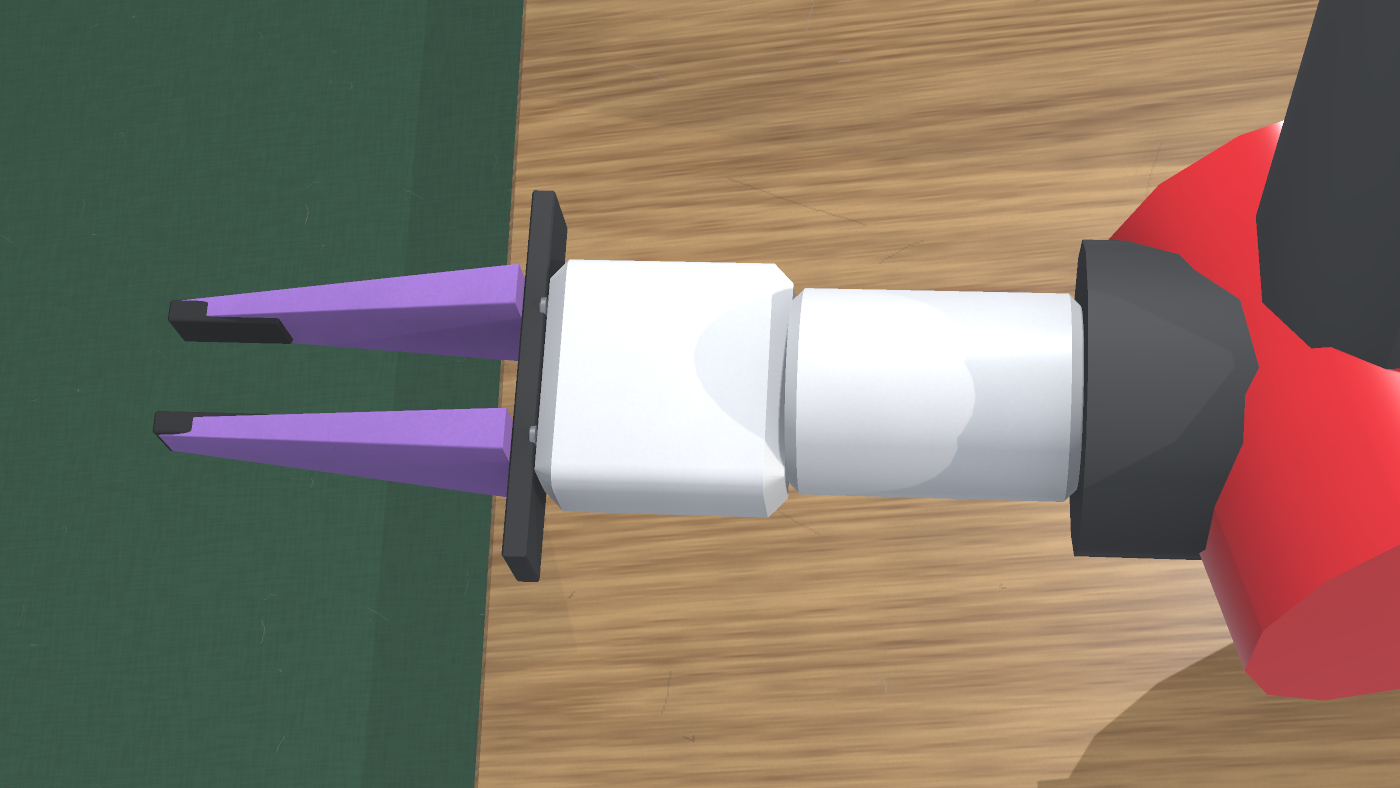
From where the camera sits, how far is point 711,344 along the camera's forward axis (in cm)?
60.5

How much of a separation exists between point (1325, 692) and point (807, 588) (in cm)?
21.5

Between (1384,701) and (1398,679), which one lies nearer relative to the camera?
(1398,679)

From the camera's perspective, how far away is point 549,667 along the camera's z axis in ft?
2.602

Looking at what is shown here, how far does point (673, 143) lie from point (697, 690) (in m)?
0.205

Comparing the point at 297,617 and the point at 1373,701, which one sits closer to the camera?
the point at 1373,701

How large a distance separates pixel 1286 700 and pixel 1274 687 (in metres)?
0.144

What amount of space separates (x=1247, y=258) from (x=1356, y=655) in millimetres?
100

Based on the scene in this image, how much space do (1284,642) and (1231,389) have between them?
0.197 feet

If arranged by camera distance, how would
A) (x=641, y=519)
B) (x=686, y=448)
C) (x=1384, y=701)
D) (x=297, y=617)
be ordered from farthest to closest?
1. (x=297, y=617)
2. (x=641, y=519)
3. (x=1384, y=701)
4. (x=686, y=448)

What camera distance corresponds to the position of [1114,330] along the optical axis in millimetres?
572

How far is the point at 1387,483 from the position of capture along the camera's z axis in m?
0.538

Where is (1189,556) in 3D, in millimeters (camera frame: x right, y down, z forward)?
(119, 40, 599)

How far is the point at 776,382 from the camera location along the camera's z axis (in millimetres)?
602

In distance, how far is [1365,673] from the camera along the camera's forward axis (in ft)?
1.972

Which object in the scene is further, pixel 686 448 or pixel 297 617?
pixel 297 617

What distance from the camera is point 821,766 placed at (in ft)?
2.483

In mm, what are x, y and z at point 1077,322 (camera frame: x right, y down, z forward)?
(91, -17, 591)

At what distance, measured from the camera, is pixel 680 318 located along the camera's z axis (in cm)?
60.8

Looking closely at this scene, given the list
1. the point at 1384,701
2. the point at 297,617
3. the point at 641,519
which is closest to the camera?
the point at 1384,701

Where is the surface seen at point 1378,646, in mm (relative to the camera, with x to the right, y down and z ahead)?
(162, 60, 586)

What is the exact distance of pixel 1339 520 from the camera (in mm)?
543
